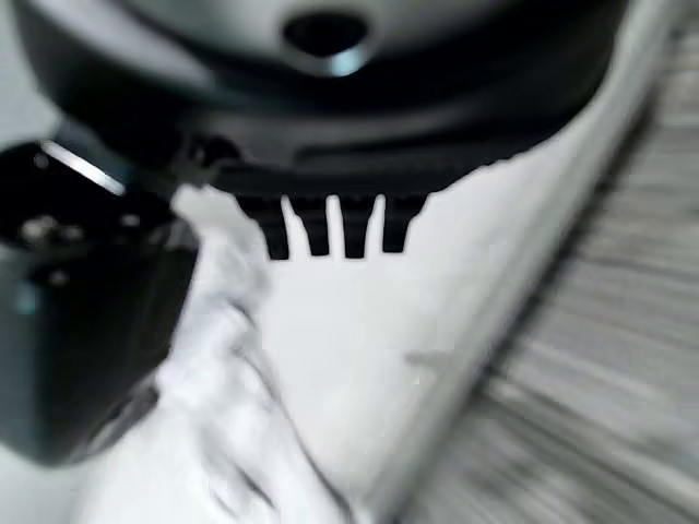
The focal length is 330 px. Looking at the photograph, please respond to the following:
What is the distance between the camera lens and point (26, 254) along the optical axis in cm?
6.8

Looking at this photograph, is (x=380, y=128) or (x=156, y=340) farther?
(x=156, y=340)

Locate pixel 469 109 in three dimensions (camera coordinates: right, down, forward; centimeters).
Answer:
(2.5, -3.4, 6.9)

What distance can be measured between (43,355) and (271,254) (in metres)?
0.069

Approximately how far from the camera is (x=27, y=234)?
67mm

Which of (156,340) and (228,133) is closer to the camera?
(228,133)

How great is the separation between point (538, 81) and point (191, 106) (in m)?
0.068

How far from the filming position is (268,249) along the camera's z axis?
0.405 feet

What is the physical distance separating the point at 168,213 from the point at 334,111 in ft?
0.143

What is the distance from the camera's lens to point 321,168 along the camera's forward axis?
3.12 inches

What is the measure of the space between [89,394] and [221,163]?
0.269 ft

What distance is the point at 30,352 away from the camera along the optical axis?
0.257 ft

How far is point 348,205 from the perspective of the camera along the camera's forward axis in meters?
0.105

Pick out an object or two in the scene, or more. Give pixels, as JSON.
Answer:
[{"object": "cloth", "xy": [235, 415]}]

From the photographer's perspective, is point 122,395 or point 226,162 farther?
point 122,395

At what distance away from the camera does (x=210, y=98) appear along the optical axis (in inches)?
2.43

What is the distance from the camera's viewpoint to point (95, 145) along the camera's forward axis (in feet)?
0.227

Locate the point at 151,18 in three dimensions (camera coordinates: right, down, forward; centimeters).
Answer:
(-3.1, -4.0, 5.2)
